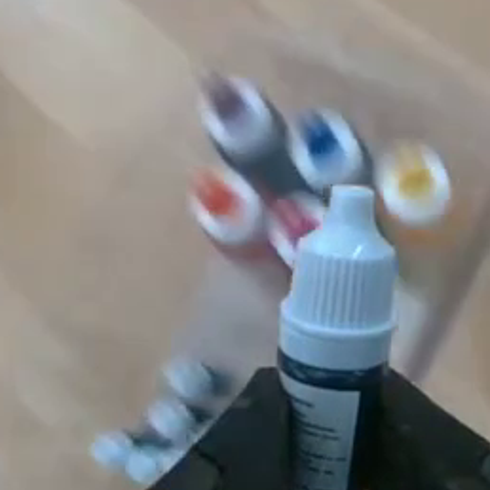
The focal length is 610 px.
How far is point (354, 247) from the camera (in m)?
0.090
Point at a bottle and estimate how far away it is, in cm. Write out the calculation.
Position in the image: (339, 306)
Endpoints: (279, 339), (389, 347)
Size in the image = √((389 - 279)² + (347 - 339)²) = 110 px
Real size ≈ 1.7 cm
Distance = focal length × real size / size in the image = 610 × 1.7 / 110 = 9.4 cm
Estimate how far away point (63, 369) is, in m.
0.371
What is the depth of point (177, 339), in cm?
35.4
